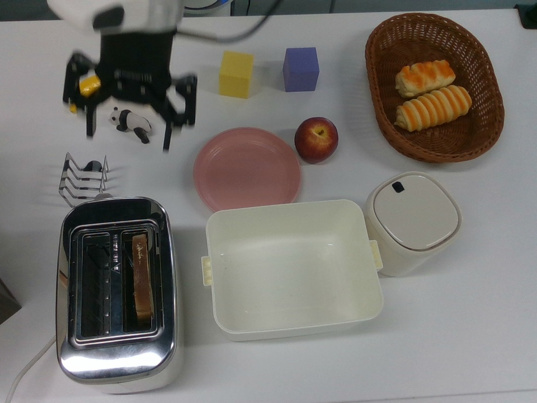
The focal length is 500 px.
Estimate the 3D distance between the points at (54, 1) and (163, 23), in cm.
9.9
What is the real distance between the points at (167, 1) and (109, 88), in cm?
12.7
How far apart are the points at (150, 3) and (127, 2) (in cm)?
2.2
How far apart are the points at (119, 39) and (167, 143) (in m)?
0.150
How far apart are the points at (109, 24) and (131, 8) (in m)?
0.025
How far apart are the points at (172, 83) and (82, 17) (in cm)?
14.5
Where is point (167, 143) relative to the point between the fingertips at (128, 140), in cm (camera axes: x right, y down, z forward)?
5.0, 0.5, -1.1
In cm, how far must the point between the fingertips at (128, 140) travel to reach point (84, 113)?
6.2
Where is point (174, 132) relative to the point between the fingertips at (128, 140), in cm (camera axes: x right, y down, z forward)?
5.9, -0.7, -1.7
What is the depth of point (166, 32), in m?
0.504
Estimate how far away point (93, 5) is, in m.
0.430
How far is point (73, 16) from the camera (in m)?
0.436
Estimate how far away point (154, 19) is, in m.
0.473
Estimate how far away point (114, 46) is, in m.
0.500
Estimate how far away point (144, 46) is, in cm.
49.6
